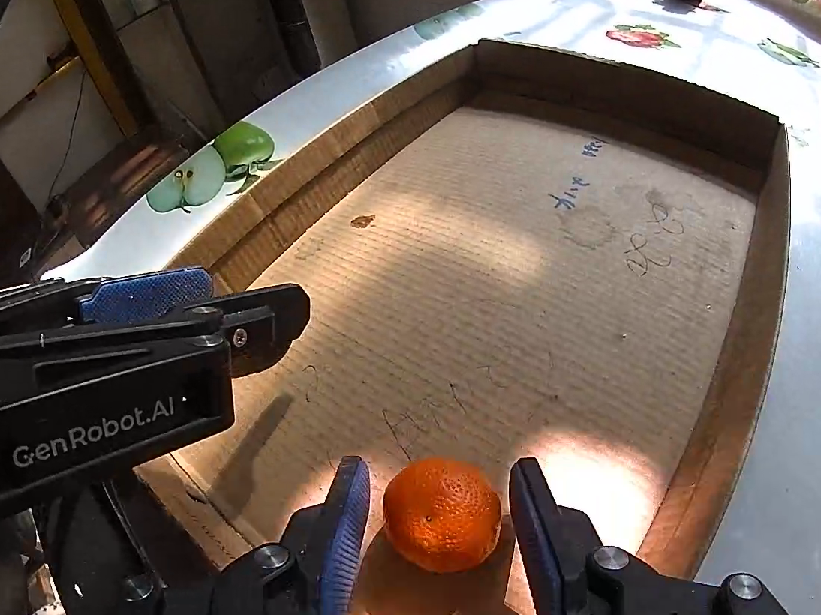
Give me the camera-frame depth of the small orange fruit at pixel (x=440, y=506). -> 109mm.
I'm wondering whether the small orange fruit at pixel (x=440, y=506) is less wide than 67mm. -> Yes.
